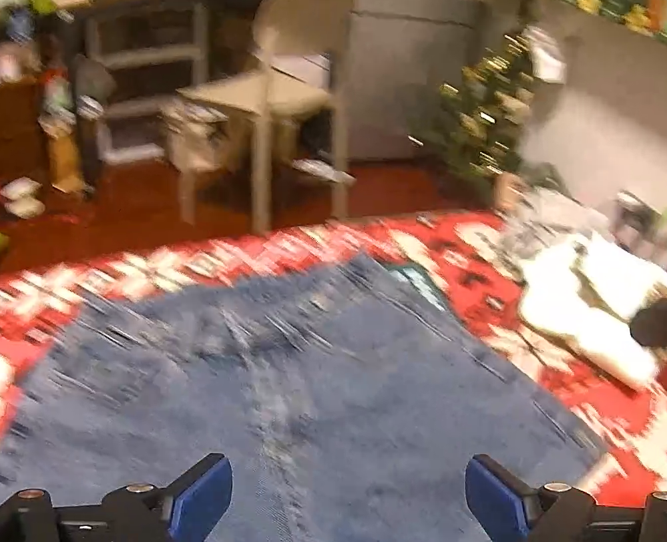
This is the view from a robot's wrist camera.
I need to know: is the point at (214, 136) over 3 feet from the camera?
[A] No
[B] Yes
[B]
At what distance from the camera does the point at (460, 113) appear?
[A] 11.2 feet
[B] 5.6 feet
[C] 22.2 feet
[B]
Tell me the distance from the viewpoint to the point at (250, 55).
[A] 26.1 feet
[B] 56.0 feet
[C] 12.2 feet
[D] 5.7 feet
[D]
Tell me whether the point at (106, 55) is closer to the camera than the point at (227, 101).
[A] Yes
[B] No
[B]
